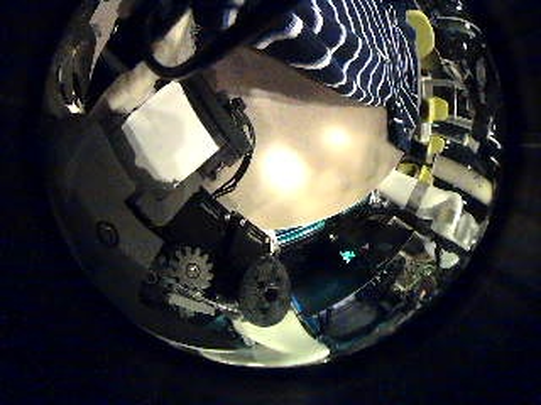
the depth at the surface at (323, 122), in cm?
13.9 centimeters.
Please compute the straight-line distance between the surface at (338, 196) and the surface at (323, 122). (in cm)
12.9 centimeters.
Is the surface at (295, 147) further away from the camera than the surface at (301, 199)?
No.
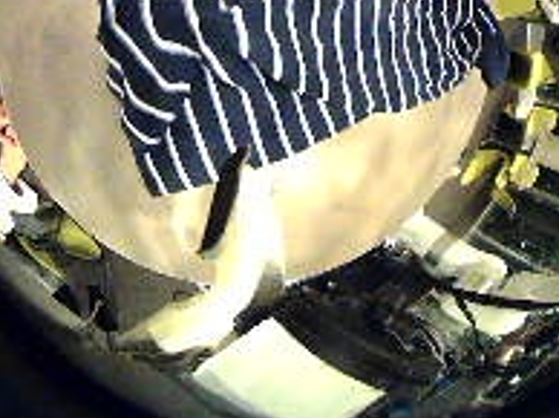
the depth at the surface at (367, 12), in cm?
14.4 centimeters.
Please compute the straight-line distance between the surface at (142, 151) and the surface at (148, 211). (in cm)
11.6 centimeters.
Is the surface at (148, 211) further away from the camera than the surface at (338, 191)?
No.
